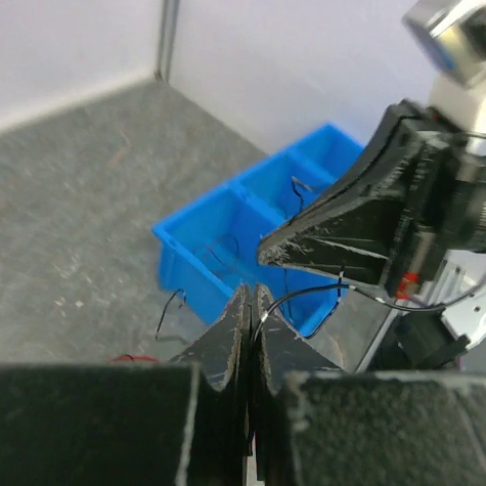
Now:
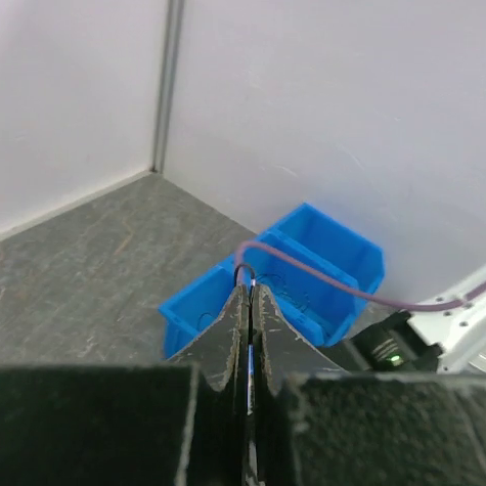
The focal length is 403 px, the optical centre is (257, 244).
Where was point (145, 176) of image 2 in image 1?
[148, 83]
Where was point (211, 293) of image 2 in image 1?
[214, 216]
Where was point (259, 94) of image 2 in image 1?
out of view
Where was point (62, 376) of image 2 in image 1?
on the gripper
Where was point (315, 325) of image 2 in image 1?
hidden
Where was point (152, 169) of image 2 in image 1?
[157, 75]
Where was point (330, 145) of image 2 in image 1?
[367, 51]
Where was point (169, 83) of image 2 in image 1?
out of view
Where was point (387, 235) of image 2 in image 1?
hidden
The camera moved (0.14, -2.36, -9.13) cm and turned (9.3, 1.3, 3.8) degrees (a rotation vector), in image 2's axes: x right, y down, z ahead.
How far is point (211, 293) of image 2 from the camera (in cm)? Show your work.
Same point in image 1: (214, 216)
Lens distortion: small
Corrected for the turn = (214, 216) rotated by (-9.3, -1.3, -3.8) degrees = (205, 285)
Disparity in y = 285 - 293 = -8 px, too small to triangulate
Estimated depth ~ 69.9 cm
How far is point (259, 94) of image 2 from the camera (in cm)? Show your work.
Same point in image 1: out of view, so can't triangulate
Estimated depth ~ 86.0 cm
